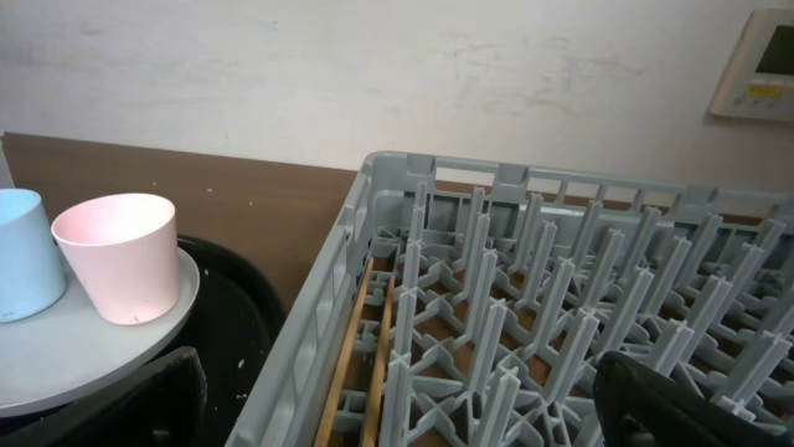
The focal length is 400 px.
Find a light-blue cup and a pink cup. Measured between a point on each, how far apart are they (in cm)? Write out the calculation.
Light-blue cup: at (31, 272), depth ≈ 30.5 cm
Pink cup: at (130, 255), depth ≈ 27.5 cm
Offset across the image ≈ 9.7 cm
Depth offset = 30.5 - 27.5 = 3.0 cm
Distance = √(offset across the image² + depth offset²) = √(9.7² + 3.0²) = 10.2 cm
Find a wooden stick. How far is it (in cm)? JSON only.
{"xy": [329, 414], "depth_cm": 24.6}
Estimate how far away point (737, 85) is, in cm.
49.7
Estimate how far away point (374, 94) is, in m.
0.575
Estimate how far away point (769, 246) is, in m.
0.375
